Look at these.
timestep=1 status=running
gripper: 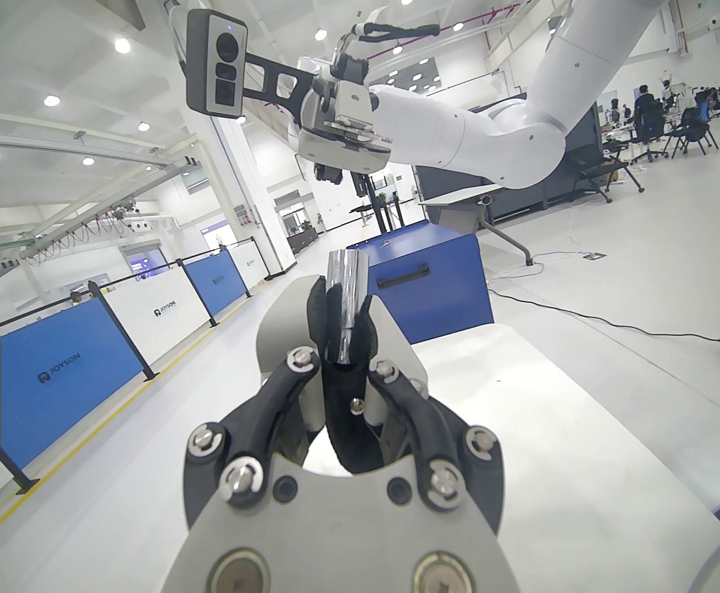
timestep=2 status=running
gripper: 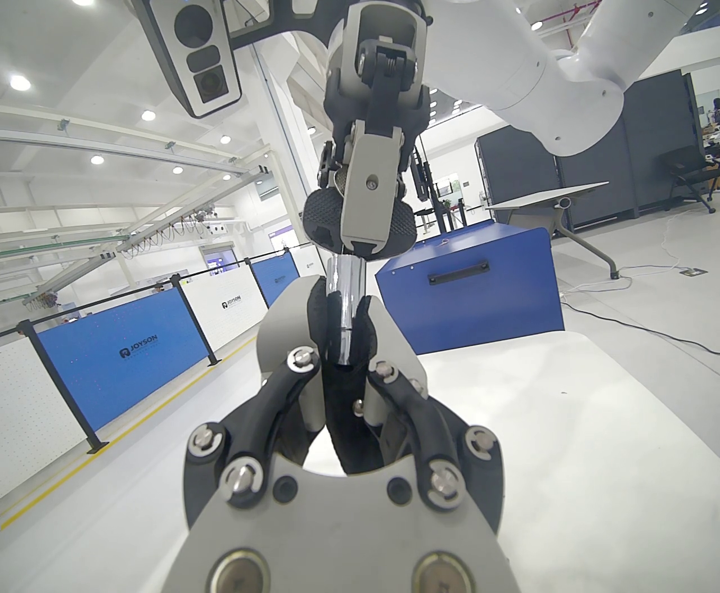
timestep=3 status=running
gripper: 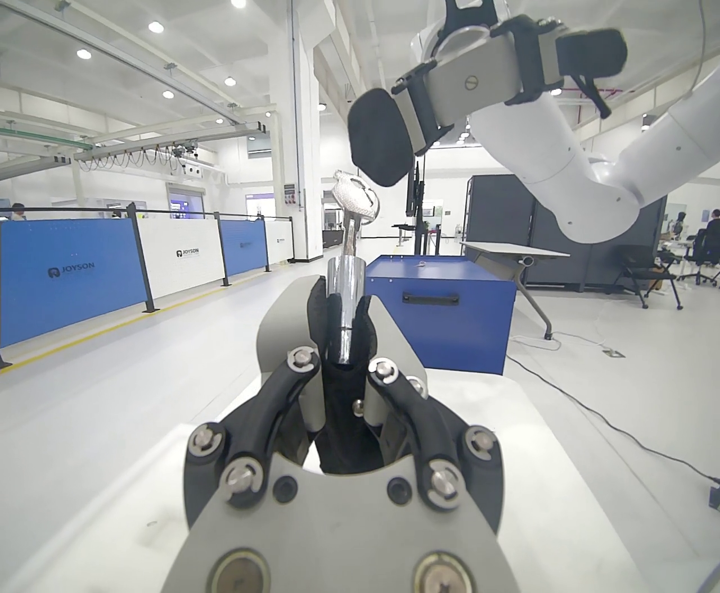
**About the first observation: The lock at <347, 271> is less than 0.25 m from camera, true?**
yes

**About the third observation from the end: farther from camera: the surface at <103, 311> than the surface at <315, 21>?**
no

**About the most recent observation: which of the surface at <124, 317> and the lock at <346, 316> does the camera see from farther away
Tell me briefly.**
the surface at <124, 317>

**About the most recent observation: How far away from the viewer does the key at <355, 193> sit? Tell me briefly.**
I'd estimate 0.14 m.

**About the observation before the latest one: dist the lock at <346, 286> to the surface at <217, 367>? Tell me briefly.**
I'd say 3.63 m.

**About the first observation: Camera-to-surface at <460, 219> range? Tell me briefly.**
I'd say 2.55 m.

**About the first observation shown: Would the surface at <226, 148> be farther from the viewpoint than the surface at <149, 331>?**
yes

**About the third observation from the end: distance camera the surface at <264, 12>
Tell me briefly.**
Its depth is about 4.23 m.

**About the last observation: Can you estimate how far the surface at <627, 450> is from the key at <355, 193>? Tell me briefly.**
My estimate is 1.79 m.

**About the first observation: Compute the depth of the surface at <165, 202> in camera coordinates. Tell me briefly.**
Maybe 6.15 m.

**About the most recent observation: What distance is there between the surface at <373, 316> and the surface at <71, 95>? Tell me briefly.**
It's about 7.43 m.

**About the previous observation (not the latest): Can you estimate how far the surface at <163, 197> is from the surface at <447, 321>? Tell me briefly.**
Straight line: 7.57 m.

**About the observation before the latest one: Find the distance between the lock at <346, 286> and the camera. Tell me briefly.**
It's roughly 0.12 m from the lens.

